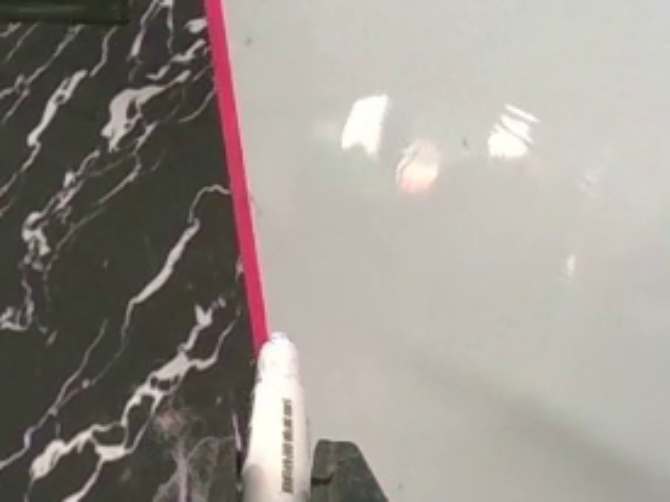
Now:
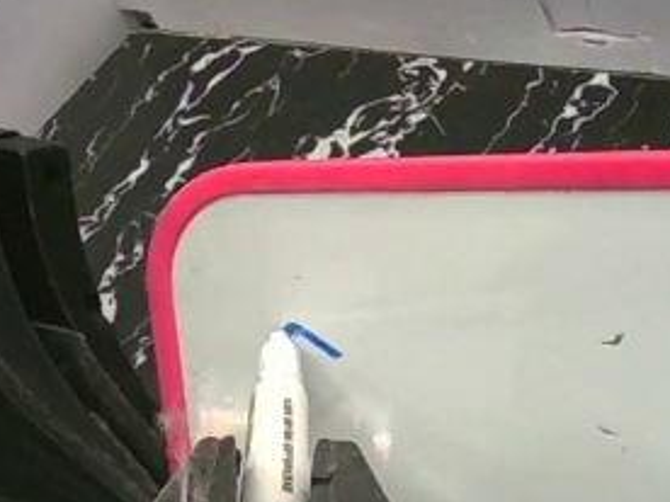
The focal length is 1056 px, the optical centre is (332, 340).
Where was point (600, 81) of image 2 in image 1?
out of view
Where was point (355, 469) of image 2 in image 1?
on the gripper
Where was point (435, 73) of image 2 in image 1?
out of view
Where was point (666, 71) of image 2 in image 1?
out of view
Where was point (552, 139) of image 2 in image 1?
out of view
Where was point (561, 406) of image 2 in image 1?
out of view
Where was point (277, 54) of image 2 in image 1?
out of view
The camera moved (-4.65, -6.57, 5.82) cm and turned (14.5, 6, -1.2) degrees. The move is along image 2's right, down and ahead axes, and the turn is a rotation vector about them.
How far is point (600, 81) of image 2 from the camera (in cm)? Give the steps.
In image 1: out of view, so can't triangulate
Depth ~ 57.5 cm
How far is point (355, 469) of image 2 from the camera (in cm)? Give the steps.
In image 1: it moves with the camera, so can't triangulate
Depth ~ 12.9 cm
